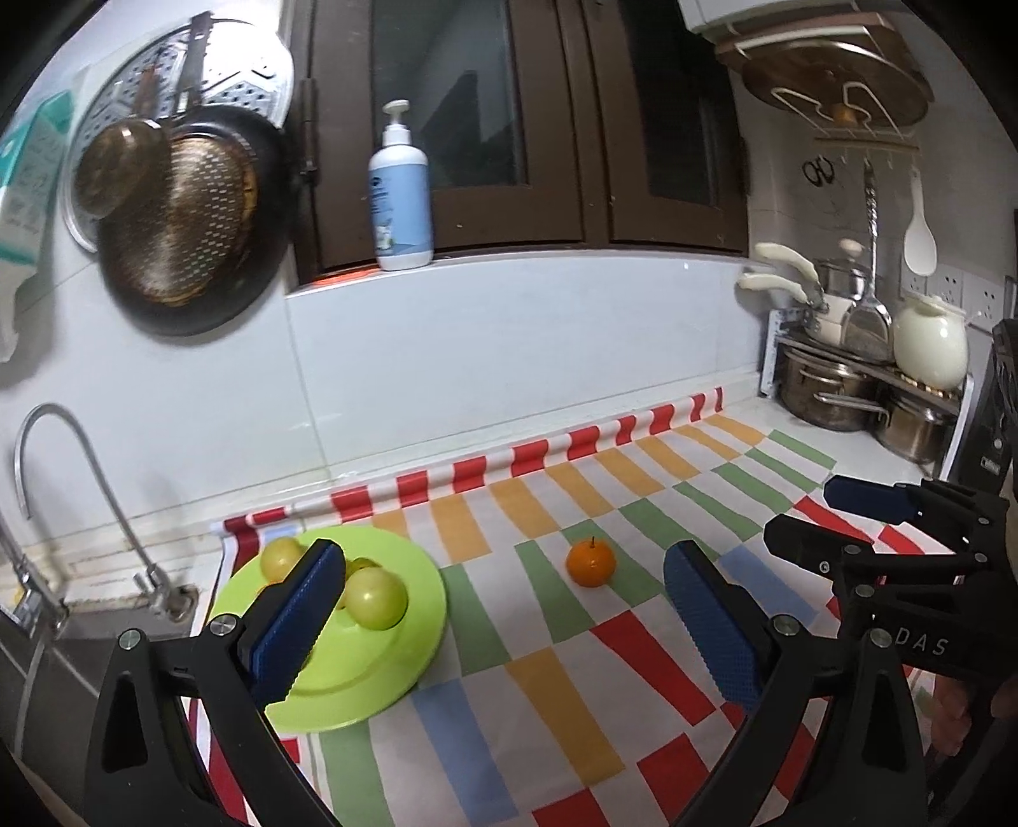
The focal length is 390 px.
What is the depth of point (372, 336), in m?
0.360
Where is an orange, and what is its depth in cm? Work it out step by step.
Position in the image: (592, 558)
Edge pixels: (569, 574), (613, 552)
Size in the image = sqrt((613 - 569)^2 + (574 - 552)^2) = 49 px
Real size: about 3.9 cm
Distance from the camera = focal length * real size / size in the image = 390 * 3.9 / 49 = 31.0 cm
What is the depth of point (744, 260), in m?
0.549
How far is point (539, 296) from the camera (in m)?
0.410
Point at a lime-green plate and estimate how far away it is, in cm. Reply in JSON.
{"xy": [358, 670], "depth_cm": 23.0}
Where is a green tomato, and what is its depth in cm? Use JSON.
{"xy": [376, 595], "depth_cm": 25.7}
